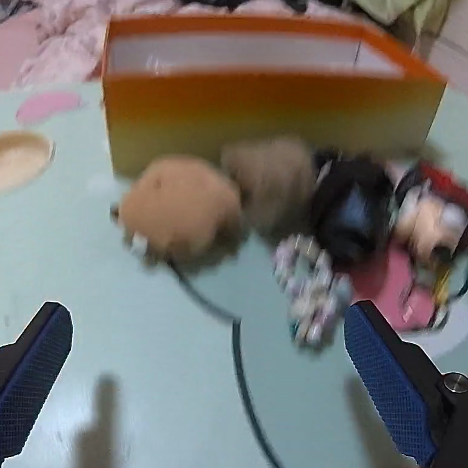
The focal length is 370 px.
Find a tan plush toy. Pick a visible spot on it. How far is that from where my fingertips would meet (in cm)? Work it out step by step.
Where the fingertips would meet: at (207, 300), depth ≈ 13.1 cm
Tan plush toy: at (182, 205), depth ≈ 16.3 cm
Ahead = object depth - fingertip depth = 16.3 - 13.1 = 3.2 cm
Right of the fingertips ≈ -1.1 cm
Down from the fingertips ≈ -3.4 cm
Distance = √(ahead² + right² + down²) = √(3.2² + (-1.1)² + (-3.4)²) = 4.8 cm
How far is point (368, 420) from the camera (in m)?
0.118
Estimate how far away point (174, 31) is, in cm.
27.9
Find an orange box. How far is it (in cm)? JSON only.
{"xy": [189, 85], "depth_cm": 18.6}
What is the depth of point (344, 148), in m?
0.239
